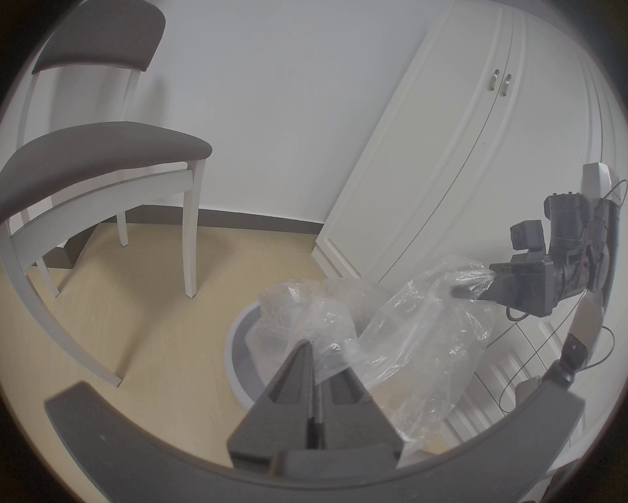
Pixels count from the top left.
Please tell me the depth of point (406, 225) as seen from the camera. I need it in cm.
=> 52.0cm
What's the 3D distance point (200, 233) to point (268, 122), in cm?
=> 56.4cm
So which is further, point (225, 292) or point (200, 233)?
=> Point (200, 233)
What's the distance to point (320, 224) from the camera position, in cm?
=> 112.2cm
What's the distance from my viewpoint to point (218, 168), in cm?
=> 60.5cm
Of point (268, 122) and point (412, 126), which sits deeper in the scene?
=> Point (268, 122)
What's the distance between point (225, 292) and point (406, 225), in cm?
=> 65.2cm
